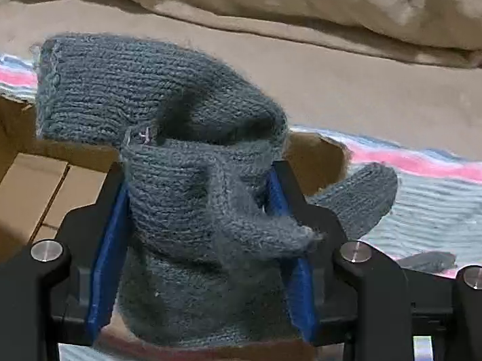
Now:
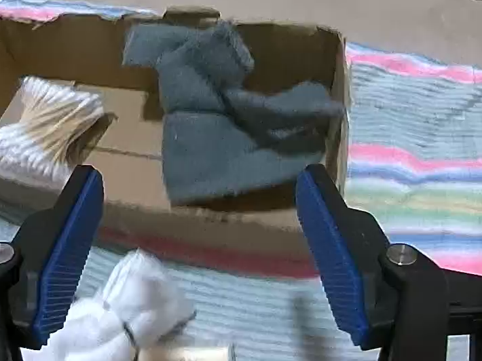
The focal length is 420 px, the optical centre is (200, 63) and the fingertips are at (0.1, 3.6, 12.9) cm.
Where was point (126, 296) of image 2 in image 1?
out of view
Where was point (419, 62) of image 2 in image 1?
[433, 159]
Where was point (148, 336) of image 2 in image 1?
out of view
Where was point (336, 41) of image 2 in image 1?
[339, 154]
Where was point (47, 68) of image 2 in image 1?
[41, 145]
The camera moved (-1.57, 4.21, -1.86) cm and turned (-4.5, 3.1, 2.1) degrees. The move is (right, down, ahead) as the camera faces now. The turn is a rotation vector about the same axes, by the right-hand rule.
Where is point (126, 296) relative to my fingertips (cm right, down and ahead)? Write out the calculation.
Match in image 1: out of view, so can't triangulate
Depth ~ 16.9 cm
Right of the camera ~ -3.4 cm
Down from the camera ~ 10.7 cm
Offset = (right, down, depth) - fingertips = (-3.4, 10.7, 16.9) - (0.1, 3.6, 12.9) = (-3.5, 7.1, 4.0) cm
Would closing now pinch that exact spot? no
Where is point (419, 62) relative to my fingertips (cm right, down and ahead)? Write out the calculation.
Match in image 1: (433, 159)
Lens distortion: too large to triangulate
Depth ~ 29.3 cm
Right of the camera ~ 17.0 cm
Down from the camera ~ 0.0 cm
Offset = (right, down, depth) - fingertips = (17.0, 0.0, 29.3) - (0.1, 3.6, 12.9) = (16.9, -3.6, 16.4) cm
Would closing now pinch that exact spot? no
